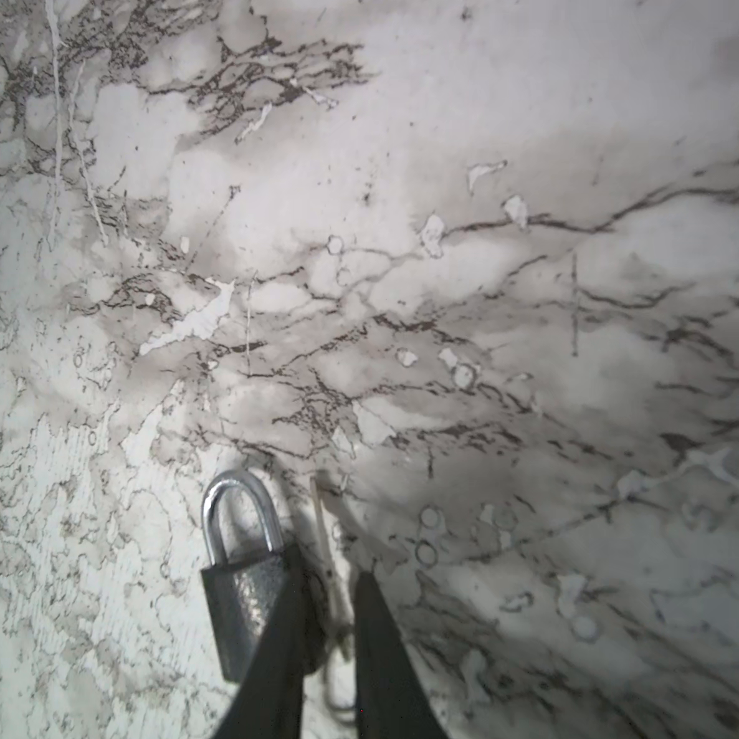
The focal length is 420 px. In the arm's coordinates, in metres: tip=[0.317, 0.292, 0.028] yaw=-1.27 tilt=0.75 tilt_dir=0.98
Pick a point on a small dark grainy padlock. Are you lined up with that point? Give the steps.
Small dark grainy padlock: pixel (243, 585)
Going straight down, the gripper lands at: (356, 573)
Offset right in the image ~ -0.026 m
Offset up in the image ~ -0.003 m
Image right, in the arm's axes = (cos(yaw), sin(yaw)) = (cos(-1.27), sin(-1.27)) = (0.296, -0.955)
Image up, in the arm's axes = (-sin(yaw), cos(yaw)) = (0.955, 0.296)
Move = offset right * image right + offset up * image up = -0.026 * (0.296, -0.955) + (-0.003) * (0.955, 0.296) = (-0.011, 0.024) m
Target = tip + move = (0.317, 0.292) + (-0.011, 0.024) = (0.306, 0.316) m
Distance to move = sqrt((-0.011)**2 + 0.024**2) = 0.026 m
Lined up (within 0.02 m)? 0.026 >= 0.02, so no
